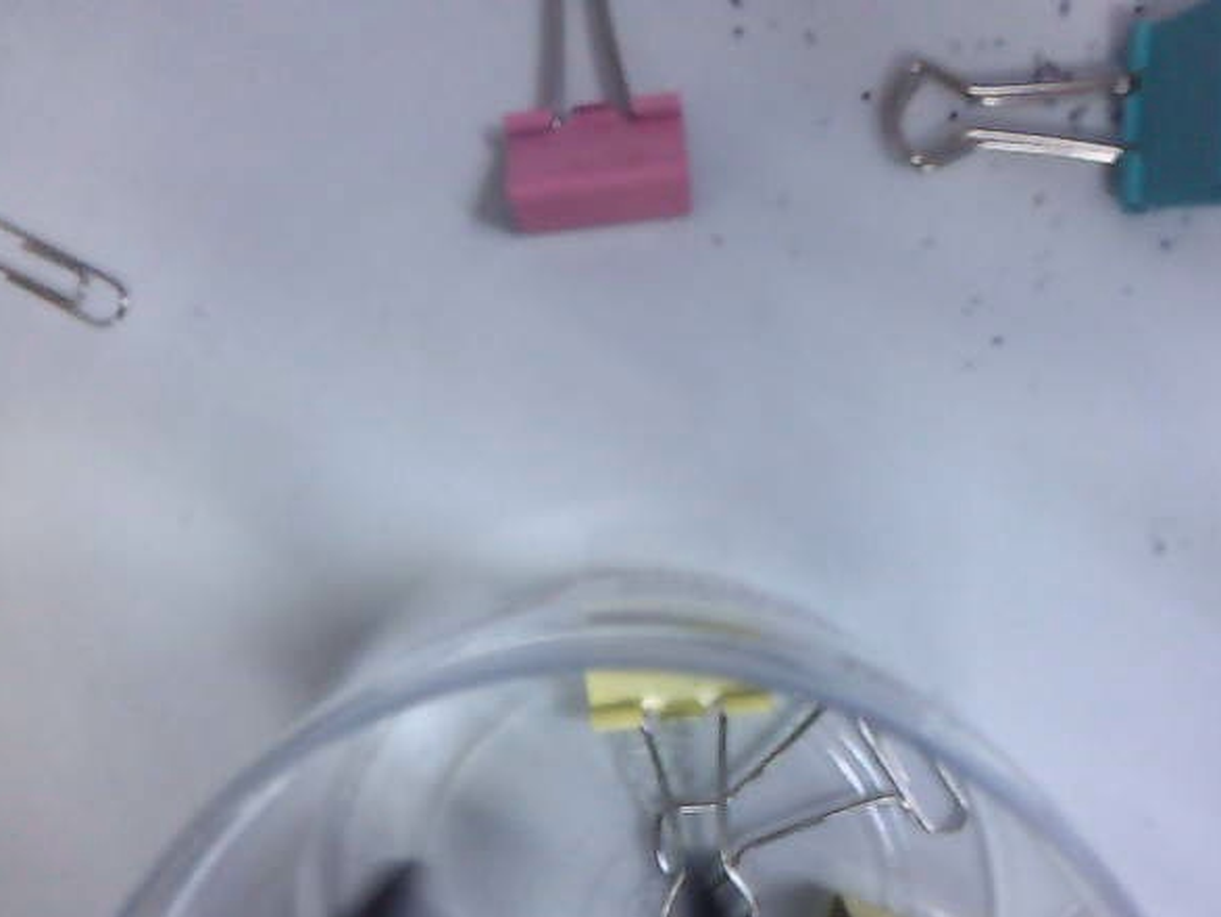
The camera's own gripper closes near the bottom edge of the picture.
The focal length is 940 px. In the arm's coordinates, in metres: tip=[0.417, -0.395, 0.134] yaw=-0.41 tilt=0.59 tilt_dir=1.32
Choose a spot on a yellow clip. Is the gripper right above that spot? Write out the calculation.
Yellow clip: pixel (676, 703)
Where the gripper would land: (610, 787)
Gap right in the image ≈ 0.009 m
Gap up in the image ≈ 0.013 m
Image right, in the arm's axes = (cos(yaw), sin(yaw)) = (cos(-0.41), sin(-0.41)) = (0.917, -0.399)
Image up, in the arm's axes = (-sin(yaw), cos(yaw)) = (0.399, 0.917)
Move = gap right × image right + gap up × image up = 0.009 × (0.917, -0.399) + 0.013 × (0.399, 0.917) = (0.013, 0.008) m
Goal = tip + move = (0.417, -0.395) + (0.013, 0.008) = (0.430, -0.387) m
Length of the move = √(0.013² + 0.008²) = 0.015 m
Lined up (within 0.02 m)? 0.015 < 0.02, so yes
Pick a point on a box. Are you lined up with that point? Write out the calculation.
Box: pixel (484, 690)
Where the gripper would land: (610, 787)
Gap right in the image ≈ -0.019 m
Gap up in the image ≈ 0.014 m
Image right, in the arm's axes = (cos(yaw), sin(yaw)) = (cos(-0.41), sin(-0.41)) = (0.917, -0.399)
Image up, in the arm's axes = (-sin(yaw), cos(yaw)) = (0.399, 0.917)
Move = gap right × image right + gap up × image up = -0.019 × (0.917, -0.399) + 0.014 × (0.399, 0.917) = (-0.012, 0.020) m
Goal = tip + move = (0.417, -0.395) + (-0.012, 0.020) = (0.405, -0.375) m
Length of the move = √((-0.012)² + 0.020²) = 0.023 m
Lined up (within 0.02 m)? 0.023 ≥ 0.02, so no
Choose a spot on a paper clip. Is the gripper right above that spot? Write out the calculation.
Paper clip: pixel (48, 271)
Where the gripper would land: (610, 787)
Gap right in the image ≈ -0.087 m
Gap up in the image ≈ 0.074 m
Image right, in the arm's axes = (cos(yaw), sin(yaw)) = (cos(-0.41), sin(-0.41)) = (0.917, -0.399)
Image up, in the arm's axes = (-sin(yaw), cos(yaw)) = (0.399, 0.917)
Move = gap right × image right + gap up × image up = -0.087 × (0.917, -0.399) + 0.074 × (0.399, 0.917) = (-0.050, 0.103) m
Goal = tip + move = (0.417, -0.395) + (-0.050, 0.103) = (0.367, -0.292) m
Length of the move = √((-0.050)² + 0.103²) = 0.114 m
Lined up (within 0.02 m)? 0.114 ≥ 0.02, so no
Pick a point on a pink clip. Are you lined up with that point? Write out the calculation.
Pink clip: pixel (594, 169)
Where the gripper would land: (610, 787)
Gap right in the image ≈ -0.003 m
Gap up in the image ≈ 0.086 m
Image right, in the arm's axes = (cos(yaw), sin(yaw)) = (cos(-0.41), sin(-0.41)) = (0.917, -0.399)
Image up, in the arm's axes = (-sin(yaw), cos(yaw)) = (0.399, 0.917)
Move = gap right × image right + gap up × image up = -0.003 × (0.917, -0.399) + 0.086 × (0.399, 0.917) = (0.032, 0.080) m
Goal = tip + move = (0.417, -0.395) + (0.032, 0.080) = (0.449, -0.315) m
Length of the move = √(0.032² + 0.080²) = 0.086 m
Lined up (within 0.02 m)? 0.086 ≥ 0.02, so no
